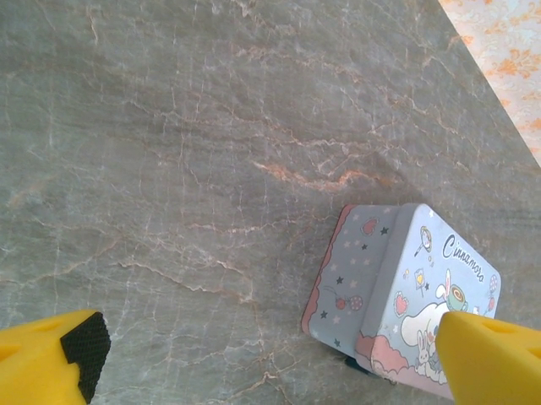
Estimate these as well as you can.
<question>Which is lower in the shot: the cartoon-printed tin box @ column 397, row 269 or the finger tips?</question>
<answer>the finger tips</answer>
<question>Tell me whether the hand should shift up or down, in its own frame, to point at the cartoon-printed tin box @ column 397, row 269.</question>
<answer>down</answer>
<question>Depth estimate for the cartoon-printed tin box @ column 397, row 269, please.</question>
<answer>234 mm</answer>
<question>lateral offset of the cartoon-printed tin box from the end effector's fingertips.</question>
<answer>right 90 mm</answer>
